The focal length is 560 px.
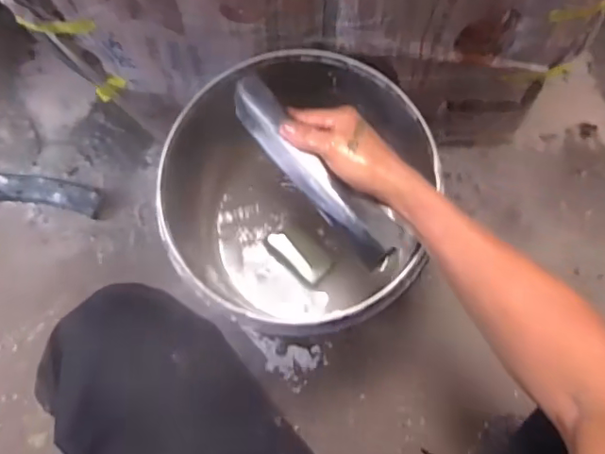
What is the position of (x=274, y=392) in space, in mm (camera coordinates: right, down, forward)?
(-43, 251, 882)

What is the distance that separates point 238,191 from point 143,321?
24.2 cm

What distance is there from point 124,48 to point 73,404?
0.413m

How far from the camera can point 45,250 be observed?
95.1 centimetres

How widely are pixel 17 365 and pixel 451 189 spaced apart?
2.483 feet

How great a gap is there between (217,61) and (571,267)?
2.141 feet

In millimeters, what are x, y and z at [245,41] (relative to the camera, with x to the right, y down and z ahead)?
(-63, -207, 609)

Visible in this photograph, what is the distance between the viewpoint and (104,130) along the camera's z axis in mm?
997

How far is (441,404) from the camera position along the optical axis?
87.3cm

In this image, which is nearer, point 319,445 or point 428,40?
point 428,40

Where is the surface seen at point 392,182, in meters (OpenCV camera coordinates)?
(0.083, -0.041, 0.512)

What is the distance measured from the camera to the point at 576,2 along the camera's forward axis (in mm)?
564

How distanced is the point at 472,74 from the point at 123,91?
1.548 ft

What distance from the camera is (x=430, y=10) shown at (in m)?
0.578

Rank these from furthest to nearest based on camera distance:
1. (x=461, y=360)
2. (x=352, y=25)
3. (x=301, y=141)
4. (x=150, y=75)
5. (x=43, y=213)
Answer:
(x=43, y=213) → (x=461, y=360) → (x=150, y=75) → (x=352, y=25) → (x=301, y=141)

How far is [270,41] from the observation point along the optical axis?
616mm

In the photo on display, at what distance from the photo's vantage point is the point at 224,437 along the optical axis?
0.664 m

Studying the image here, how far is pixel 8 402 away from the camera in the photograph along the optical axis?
2.920 feet

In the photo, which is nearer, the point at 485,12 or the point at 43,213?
the point at 485,12

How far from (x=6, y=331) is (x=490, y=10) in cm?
85.2

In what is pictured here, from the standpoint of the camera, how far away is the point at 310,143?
54.2cm

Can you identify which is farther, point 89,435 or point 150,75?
point 150,75

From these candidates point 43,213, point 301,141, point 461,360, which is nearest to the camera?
point 301,141
